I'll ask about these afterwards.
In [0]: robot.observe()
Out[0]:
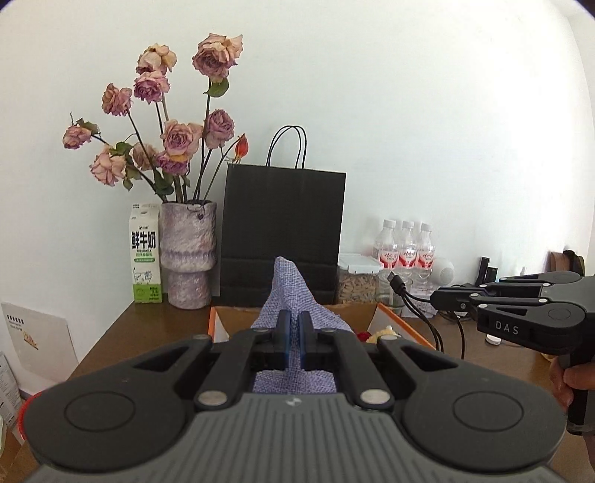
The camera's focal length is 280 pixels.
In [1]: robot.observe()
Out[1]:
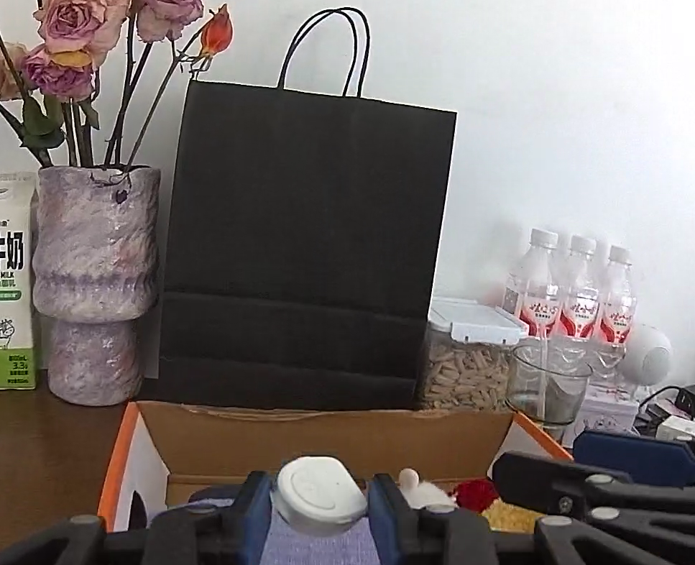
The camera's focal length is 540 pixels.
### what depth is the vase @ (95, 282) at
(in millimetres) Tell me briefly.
The camera is 462 millimetres from the vase @ (95, 282).

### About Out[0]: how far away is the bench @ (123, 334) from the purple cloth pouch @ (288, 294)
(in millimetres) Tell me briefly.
~457 millimetres

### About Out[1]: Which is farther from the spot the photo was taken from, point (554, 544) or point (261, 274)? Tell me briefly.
Point (261, 274) is farther.

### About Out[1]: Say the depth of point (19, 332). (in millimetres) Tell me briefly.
Close to 491 millimetres.

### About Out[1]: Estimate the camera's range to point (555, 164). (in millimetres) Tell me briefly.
Somewhere near 629 millimetres.

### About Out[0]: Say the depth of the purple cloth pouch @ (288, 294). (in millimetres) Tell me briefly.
167 millimetres, roughly.

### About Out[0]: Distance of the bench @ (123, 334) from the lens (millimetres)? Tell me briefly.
The camera is 449 millimetres from the bench @ (123, 334).

